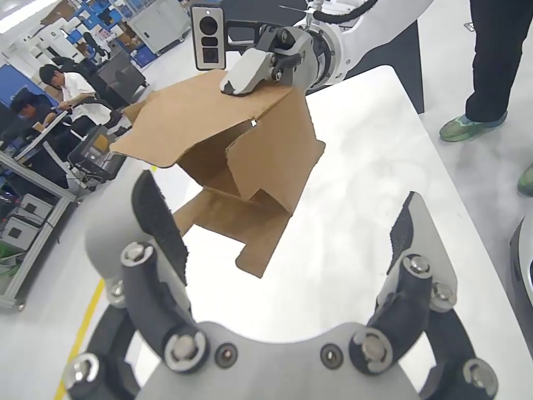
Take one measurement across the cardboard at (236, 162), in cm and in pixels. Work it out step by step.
Real span ≈ 13.8 cm
Edge pixels: (126, 108), (300, 194)
Span in pixels = √((300 - 126)² + (194 - 108)²) = 194 px
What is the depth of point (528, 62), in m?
1.201
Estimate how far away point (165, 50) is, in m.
4.794
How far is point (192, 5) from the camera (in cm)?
23.7
